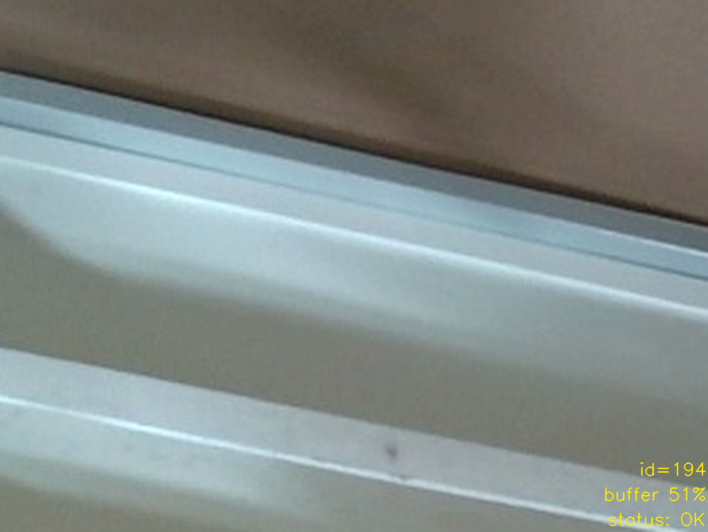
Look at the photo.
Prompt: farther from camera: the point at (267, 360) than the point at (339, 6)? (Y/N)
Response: Y

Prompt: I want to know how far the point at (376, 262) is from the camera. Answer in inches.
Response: 9.9

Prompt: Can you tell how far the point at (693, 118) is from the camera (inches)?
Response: 9.4

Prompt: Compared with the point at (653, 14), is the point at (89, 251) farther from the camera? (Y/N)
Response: Y

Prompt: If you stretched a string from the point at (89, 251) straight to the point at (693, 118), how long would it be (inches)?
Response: 6.0

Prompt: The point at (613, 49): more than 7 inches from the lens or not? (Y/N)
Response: Y

